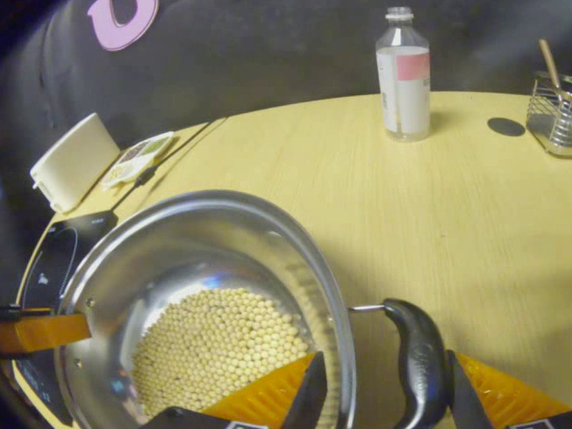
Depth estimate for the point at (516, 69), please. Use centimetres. Approximately 30.9 centimetres.
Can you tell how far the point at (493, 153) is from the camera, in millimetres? Approximately 264 millimetres.
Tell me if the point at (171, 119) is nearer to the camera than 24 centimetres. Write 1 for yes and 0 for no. 0
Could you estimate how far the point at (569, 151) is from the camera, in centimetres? Approximately 20.6 centimetres.
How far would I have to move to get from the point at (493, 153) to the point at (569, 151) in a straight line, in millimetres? Approximately 103 millimetres.
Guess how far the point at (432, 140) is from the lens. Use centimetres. Approximately 31.2 centimetres.
